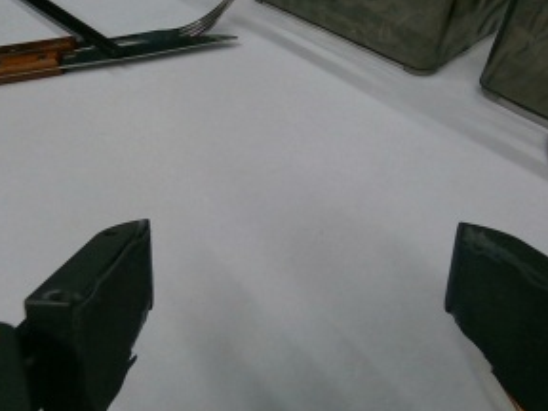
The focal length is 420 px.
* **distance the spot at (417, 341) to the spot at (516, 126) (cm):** 12.1
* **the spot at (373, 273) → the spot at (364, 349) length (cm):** 2.9
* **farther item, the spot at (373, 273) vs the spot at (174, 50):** spot at (174, 50)
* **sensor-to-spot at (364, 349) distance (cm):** 13.1
